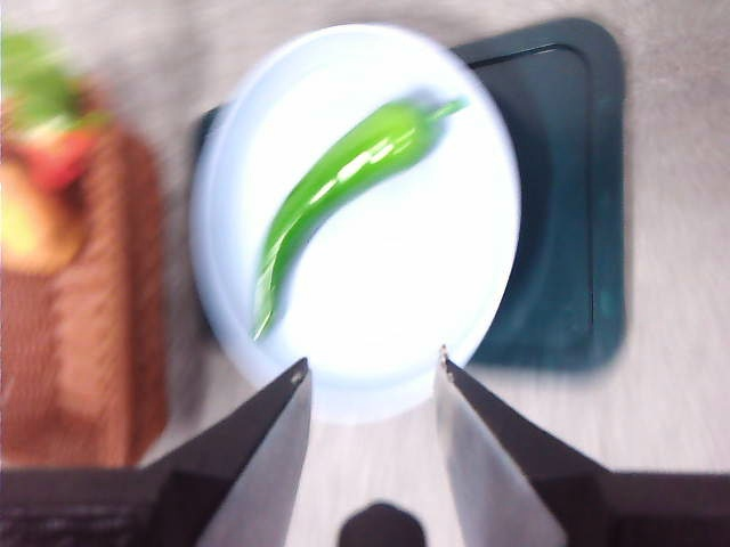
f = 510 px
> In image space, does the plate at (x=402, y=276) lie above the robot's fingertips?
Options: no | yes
yes
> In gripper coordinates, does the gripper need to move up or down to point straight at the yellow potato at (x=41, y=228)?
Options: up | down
down
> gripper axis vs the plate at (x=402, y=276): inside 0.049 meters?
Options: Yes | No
Yes
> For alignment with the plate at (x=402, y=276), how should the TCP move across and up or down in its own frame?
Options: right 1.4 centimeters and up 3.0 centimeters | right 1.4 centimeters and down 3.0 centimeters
right 1.4 centimeters and down 3.0 centimeters
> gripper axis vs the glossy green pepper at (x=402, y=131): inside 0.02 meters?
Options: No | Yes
No
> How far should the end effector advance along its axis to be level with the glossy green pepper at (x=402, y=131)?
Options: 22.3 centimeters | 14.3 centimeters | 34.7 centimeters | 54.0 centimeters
14.3 centimeters
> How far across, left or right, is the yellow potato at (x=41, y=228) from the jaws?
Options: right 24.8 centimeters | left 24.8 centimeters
left 24.8 centimeters
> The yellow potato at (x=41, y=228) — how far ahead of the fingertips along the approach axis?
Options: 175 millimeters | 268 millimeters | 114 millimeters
268 millimeters
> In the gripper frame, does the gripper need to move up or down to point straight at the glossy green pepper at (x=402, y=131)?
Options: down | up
up
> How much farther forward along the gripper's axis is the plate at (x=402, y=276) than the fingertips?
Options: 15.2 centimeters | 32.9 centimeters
15.2 centimeters
